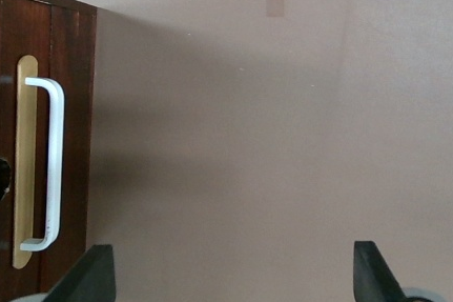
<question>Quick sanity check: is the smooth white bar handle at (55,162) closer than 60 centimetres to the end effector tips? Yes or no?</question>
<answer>yes</answer>
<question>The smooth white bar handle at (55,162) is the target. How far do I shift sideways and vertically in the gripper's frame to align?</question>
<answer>left: 18.5 centimetres / down: 4.6 centimetres</answer>
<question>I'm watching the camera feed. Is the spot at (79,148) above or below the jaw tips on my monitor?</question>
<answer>above</answer>
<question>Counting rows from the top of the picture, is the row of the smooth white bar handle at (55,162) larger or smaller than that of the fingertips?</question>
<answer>smaller</answer>
